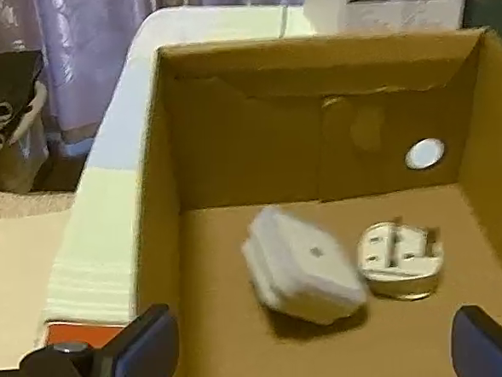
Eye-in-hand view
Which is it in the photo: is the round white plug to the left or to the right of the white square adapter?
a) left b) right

b) right

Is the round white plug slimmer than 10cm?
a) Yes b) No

a) Yes

